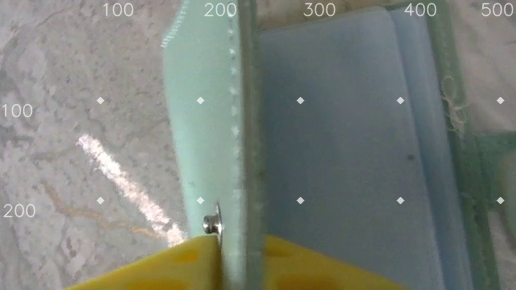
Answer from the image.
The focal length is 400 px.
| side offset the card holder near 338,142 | 33 millimeters to the right |
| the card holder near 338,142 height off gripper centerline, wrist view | 8 millimeters up |
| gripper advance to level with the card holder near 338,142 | 36 millimeters |
